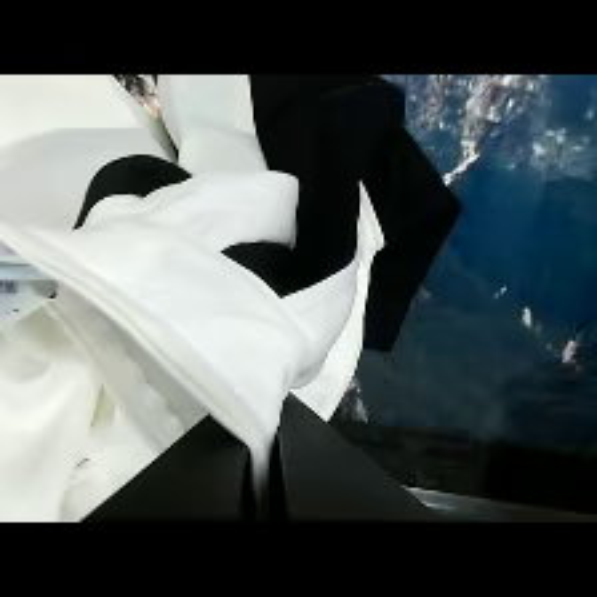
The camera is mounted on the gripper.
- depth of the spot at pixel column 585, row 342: 43 centimeters
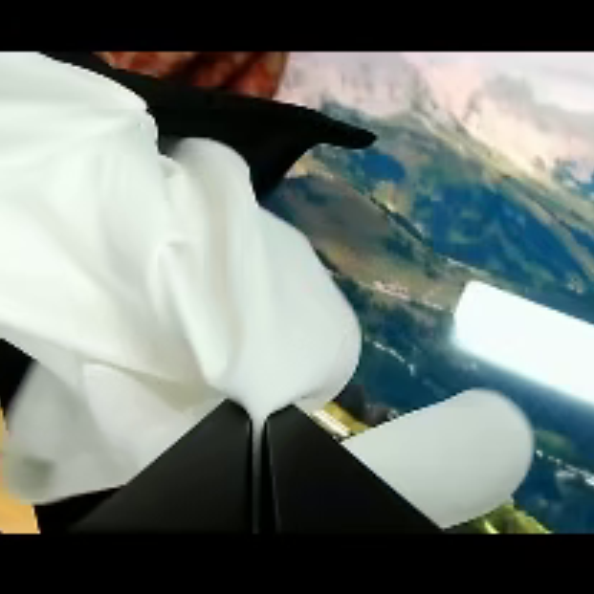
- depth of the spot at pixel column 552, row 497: 45 centimeters
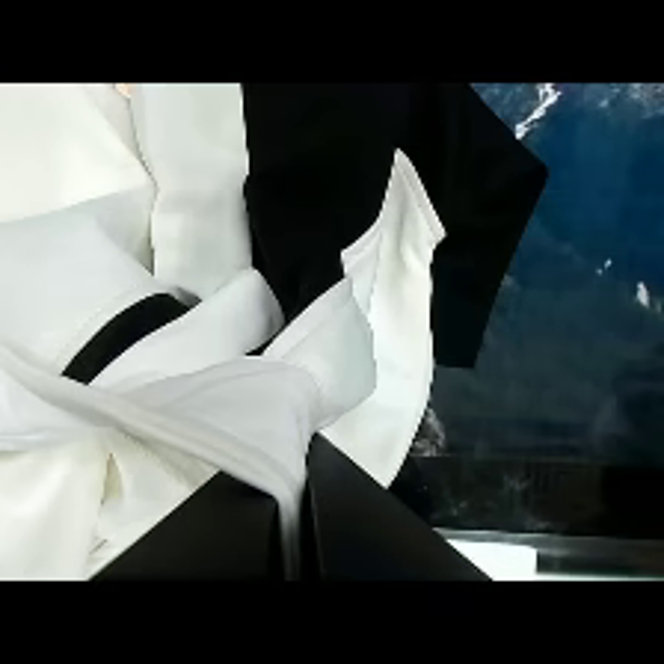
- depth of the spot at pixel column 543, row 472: 38 centimeters
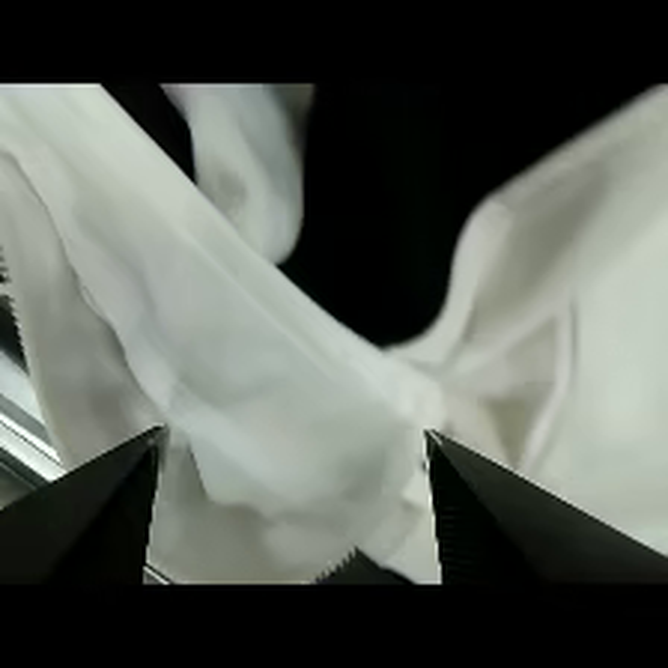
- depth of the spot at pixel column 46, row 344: 24 centimeters
